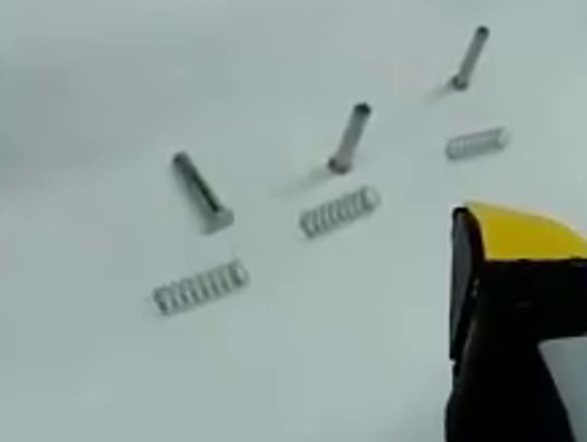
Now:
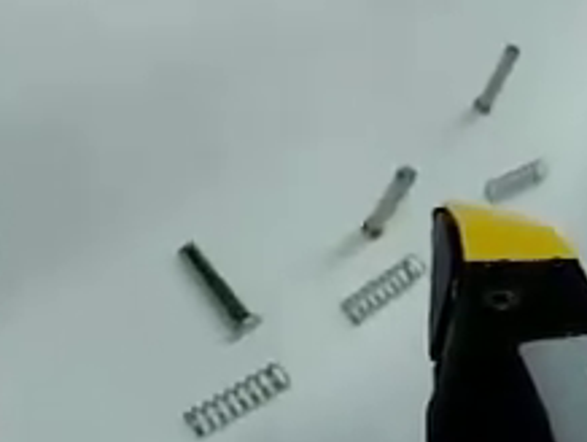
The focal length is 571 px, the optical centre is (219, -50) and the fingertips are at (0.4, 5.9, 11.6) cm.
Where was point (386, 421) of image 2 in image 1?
[328, 326]
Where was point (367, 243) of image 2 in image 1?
[333, 177]
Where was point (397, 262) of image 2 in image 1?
[354, 191]
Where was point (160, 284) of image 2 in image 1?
[151, 183]
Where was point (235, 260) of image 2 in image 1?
[217, 169]
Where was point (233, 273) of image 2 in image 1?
[214, 179]
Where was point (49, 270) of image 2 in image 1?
[62, 171]
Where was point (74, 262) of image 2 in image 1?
[84, 163]
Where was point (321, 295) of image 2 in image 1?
[285, 209]
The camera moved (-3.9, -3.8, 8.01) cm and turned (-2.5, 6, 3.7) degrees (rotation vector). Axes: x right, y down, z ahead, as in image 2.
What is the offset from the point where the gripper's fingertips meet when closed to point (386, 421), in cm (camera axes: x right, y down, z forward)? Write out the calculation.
Match in image 1: (328, 326)
Lens distortion: too large to triangulate
Depth ≈ 20.0 cm
Right of the camera ≈ 8.2 cm
Down from the camera ≈ 23.2 cm
From the fingertips = (right, down, depth) - fingertips = (8.2, 23.2, 20.0) - (0.4, 5.9, 11.6) = (7.8, 17.3, 8.4) cm
If I closed now, would that point be between the fingertips? no
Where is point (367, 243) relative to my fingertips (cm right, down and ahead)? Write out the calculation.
Match in image 1: (333, 177)
Lens distortion: too large to triangulate
Depth ≈ 29.5 cm
Right of the camera ≈ 8.7 cm
Down from the camera ≈ 17.2 cm
From the fingertips = (right, down, depth) - fingertips = (8.7, 17.2, 29.5) - (0.4, 5.9, 11.6) = (8.3, 11.3, 17.9) cm
If I closed now, would that point be between the fingertips? no
